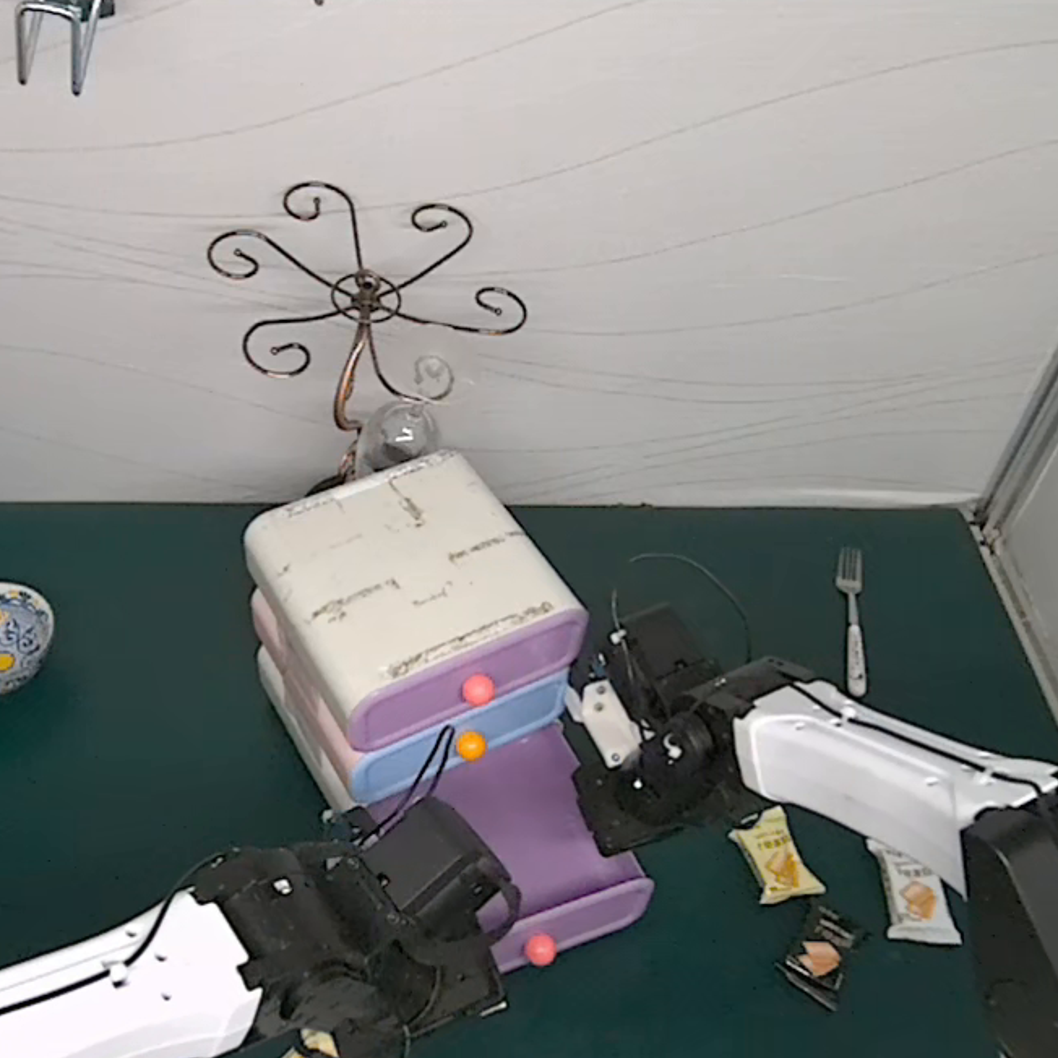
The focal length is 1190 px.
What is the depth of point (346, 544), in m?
0.898
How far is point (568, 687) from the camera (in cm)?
92.5
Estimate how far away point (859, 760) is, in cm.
61.8
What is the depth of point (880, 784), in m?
0.601
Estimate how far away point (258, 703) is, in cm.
106.6
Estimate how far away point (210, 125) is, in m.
0.953
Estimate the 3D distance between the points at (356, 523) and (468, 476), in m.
0.106
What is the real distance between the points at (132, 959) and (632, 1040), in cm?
51.8
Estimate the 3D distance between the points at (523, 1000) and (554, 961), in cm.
4.0
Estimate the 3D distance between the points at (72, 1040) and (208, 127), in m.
0.739
